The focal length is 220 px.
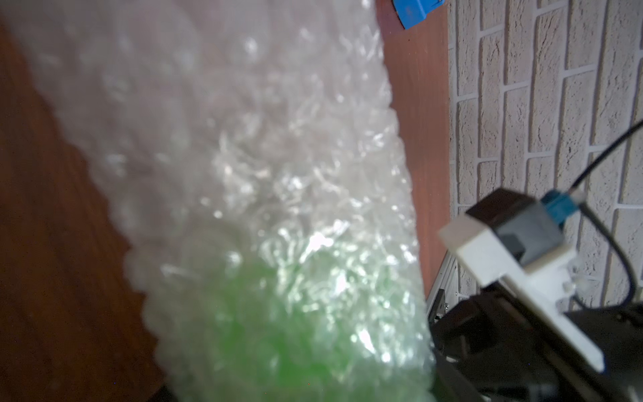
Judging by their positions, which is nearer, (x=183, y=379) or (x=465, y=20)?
(x=183, y=379)

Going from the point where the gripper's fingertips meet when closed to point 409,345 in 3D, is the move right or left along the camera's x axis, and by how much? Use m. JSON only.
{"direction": "right", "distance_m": 0.034}

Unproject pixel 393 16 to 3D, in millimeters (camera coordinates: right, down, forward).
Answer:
(85, -199, 252)

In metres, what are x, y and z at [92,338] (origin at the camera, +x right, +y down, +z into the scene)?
(-0.072, 0.040, 0.072)

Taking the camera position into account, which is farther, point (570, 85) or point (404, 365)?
point (570, 85)

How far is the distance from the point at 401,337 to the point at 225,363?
0.202ft

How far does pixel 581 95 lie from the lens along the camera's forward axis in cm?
44.7

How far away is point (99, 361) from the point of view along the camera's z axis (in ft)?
0.240

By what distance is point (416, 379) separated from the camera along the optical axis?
81 millimetres

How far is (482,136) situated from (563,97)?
0.144 meters

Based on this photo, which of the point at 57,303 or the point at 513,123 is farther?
the point at 513,123

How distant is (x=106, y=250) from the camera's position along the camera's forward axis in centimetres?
7.4

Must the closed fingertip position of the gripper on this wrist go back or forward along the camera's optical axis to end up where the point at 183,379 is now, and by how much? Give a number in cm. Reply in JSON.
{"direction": "back", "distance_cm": 3.1}

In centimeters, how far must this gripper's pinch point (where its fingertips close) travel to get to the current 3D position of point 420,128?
32.7

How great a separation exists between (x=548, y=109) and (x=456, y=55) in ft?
0.719

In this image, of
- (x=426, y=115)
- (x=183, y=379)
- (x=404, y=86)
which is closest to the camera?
(x=183, y=379)

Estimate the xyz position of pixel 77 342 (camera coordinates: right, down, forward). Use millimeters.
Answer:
(-74, 39, 69)

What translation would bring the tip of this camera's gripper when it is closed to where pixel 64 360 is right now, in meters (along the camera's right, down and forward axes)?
(-0.075, -0.008, -0.029)

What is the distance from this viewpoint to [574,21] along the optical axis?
1.382 ft

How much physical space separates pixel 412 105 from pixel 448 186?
0.899 ft

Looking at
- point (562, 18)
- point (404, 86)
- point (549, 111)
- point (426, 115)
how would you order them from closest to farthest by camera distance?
1. point (404, 86)
2. point (426, 115)
3. point (562, 18)
4. point (549, 111)

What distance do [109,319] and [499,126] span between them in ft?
2.330

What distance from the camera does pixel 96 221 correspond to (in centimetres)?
7.1

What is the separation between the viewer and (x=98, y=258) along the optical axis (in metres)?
0.072

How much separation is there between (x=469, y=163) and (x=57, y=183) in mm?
718

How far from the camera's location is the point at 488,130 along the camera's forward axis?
0.545 metres

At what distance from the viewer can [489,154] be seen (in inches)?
22.19
